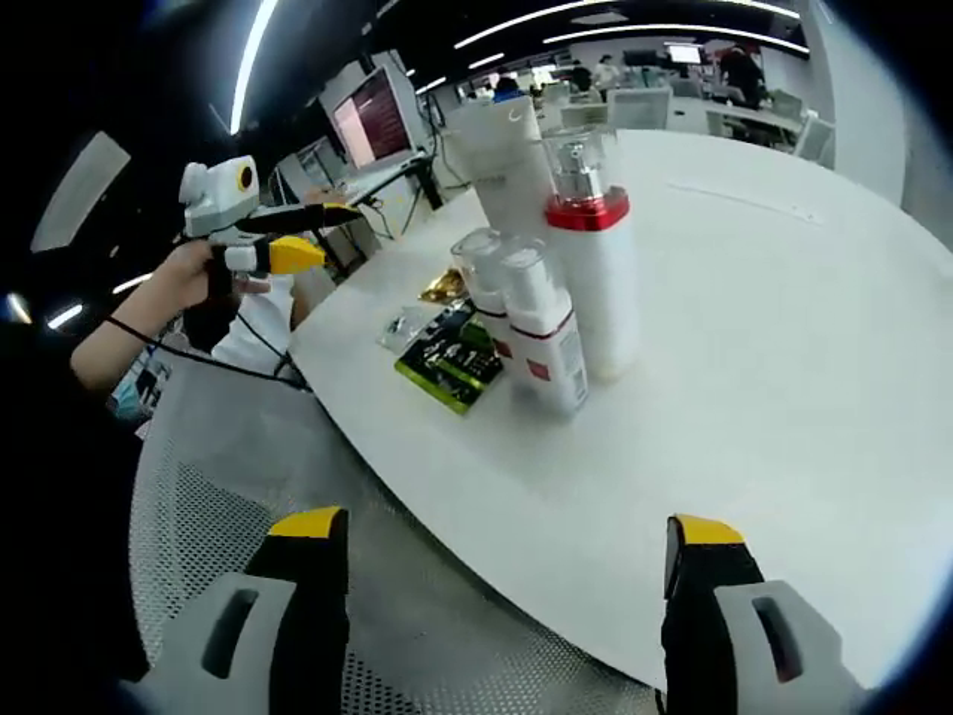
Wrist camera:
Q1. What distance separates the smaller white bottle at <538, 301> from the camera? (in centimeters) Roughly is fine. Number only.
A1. 14

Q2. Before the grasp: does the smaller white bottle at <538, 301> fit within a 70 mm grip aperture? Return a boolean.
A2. True

